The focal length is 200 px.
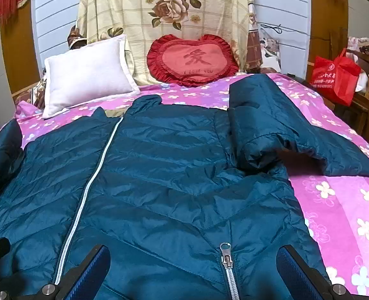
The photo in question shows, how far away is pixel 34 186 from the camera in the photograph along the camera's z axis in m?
0.271

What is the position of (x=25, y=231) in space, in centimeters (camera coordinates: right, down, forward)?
(-21.0, 9.2, 18.1)

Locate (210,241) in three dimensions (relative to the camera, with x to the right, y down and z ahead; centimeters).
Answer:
(2.6, 8.7, 17.4)

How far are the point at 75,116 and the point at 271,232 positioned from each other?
667 mm

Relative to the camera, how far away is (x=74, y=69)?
0.734 metres

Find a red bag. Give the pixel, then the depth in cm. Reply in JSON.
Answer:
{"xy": [333, 75], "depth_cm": 84.6}

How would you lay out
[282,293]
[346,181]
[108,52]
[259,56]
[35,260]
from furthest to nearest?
[259,56] → [108,52] → [346,181] → [35,260] → [282,293]

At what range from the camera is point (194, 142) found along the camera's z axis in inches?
14.03

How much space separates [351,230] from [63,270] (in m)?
0.364

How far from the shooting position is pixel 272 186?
22.6 centimetres

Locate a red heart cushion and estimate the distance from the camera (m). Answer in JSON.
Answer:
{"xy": [192, 61], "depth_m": 0.922}

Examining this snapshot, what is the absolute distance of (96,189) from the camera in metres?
0.251

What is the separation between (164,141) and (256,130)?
0.176 metres

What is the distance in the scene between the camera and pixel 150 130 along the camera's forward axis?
0.387 metres

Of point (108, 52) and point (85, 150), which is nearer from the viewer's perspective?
point (85, 150)

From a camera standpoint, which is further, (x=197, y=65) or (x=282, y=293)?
(x=197, y=65)

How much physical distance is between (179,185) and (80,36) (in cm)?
98.5

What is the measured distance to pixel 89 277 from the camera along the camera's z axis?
0.239 ft

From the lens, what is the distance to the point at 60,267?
150mm

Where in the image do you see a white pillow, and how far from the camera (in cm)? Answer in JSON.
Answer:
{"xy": [89, 75], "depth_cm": 73.7}
